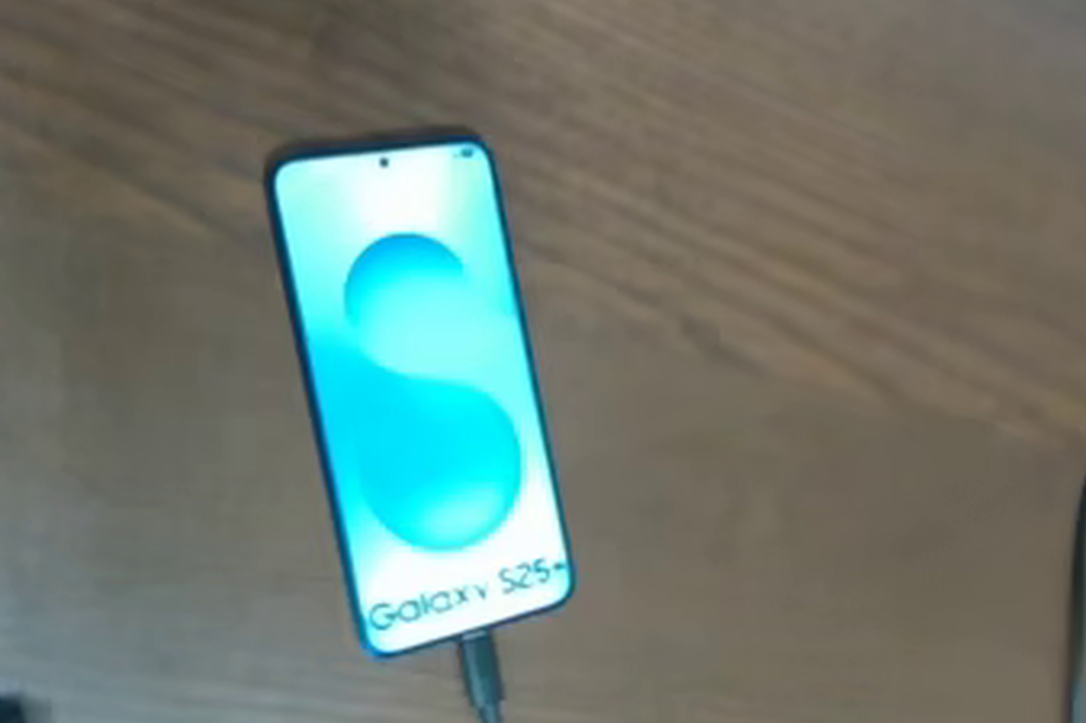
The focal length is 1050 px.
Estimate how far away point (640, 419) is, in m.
0.37
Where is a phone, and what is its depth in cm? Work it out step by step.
Location: (390, 223)
Edges: (372, 139), (470, 631)
Apparent size = √((470 - 372)² + (631 - 139)²) = 502 px
Actual size ≈ 16.0 cm
Distance = focal length × actual size / apparent size = 1050 × 16.0 / 502 = 33.5 cm
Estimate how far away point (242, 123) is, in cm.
31.7
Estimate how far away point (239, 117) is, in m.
0.32
